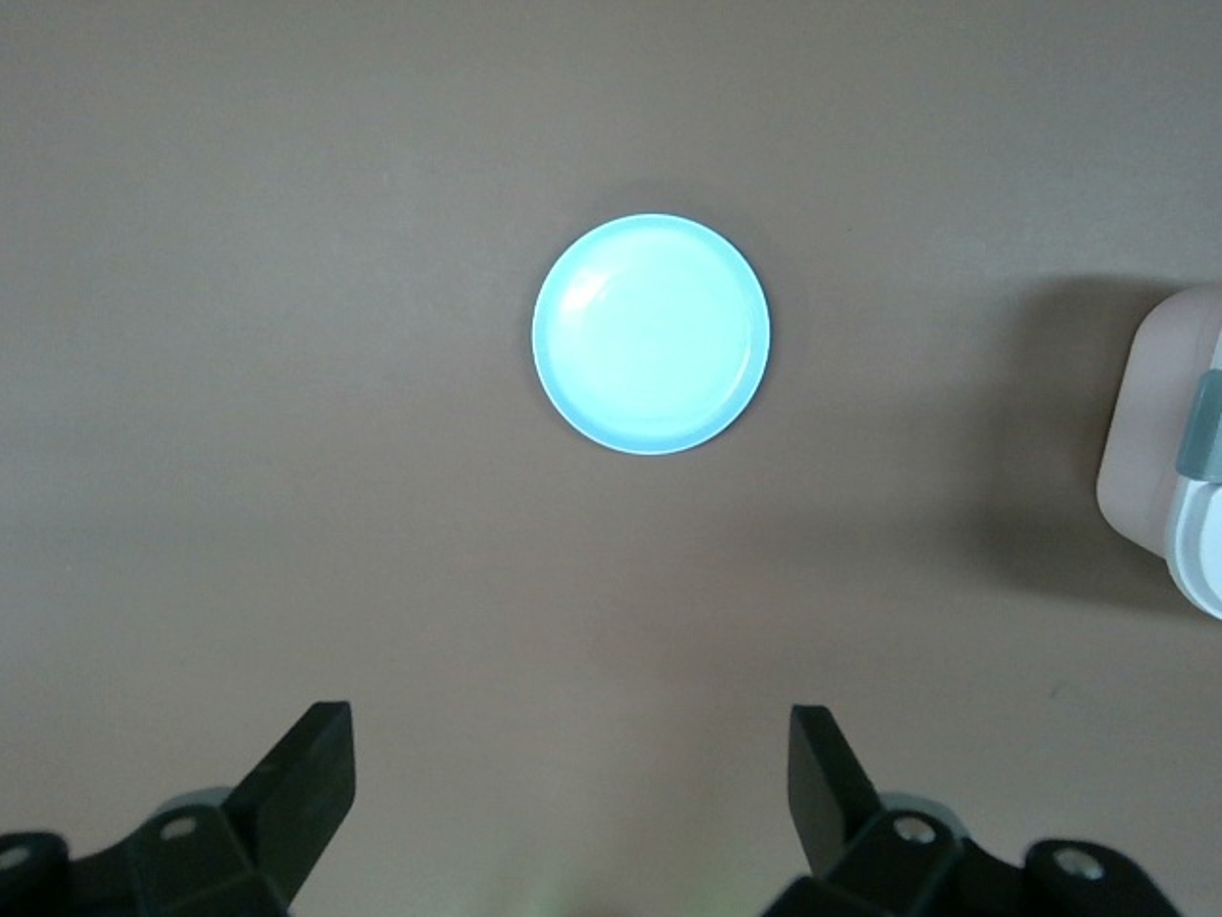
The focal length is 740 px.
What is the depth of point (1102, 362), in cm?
57.2
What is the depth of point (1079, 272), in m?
0.562
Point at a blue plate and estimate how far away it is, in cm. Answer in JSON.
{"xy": [652, 310], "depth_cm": 58.8}
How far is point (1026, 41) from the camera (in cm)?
53.7
